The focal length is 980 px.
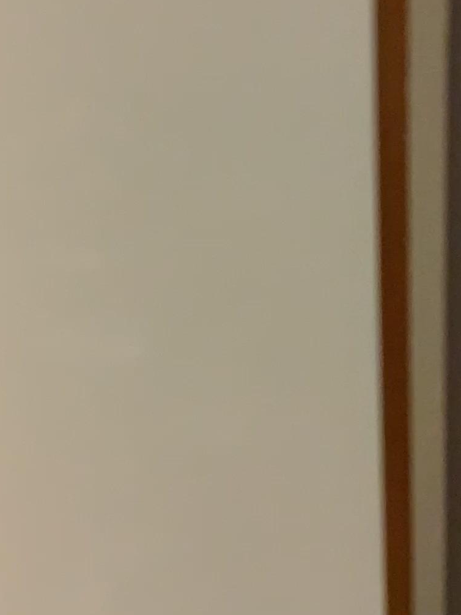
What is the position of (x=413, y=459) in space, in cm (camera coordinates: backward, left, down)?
(-92, -17, 14)

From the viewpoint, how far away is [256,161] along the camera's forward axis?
17.7 inches

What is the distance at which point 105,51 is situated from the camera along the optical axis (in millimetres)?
426

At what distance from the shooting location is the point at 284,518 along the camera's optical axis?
53 centimetres

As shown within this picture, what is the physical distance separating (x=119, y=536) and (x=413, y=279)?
312 millimetres

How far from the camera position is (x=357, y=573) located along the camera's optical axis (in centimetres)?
54

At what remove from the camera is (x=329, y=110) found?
1.44ft

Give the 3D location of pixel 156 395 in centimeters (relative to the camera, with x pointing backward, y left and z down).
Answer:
(-49, 4, 4)

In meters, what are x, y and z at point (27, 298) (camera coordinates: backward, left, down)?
(-0.47, 0.10, 0.00)

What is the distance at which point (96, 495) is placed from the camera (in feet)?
1.70

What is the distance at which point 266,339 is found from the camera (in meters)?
0.48

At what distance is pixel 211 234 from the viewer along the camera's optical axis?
462 mm

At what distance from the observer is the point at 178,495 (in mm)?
519
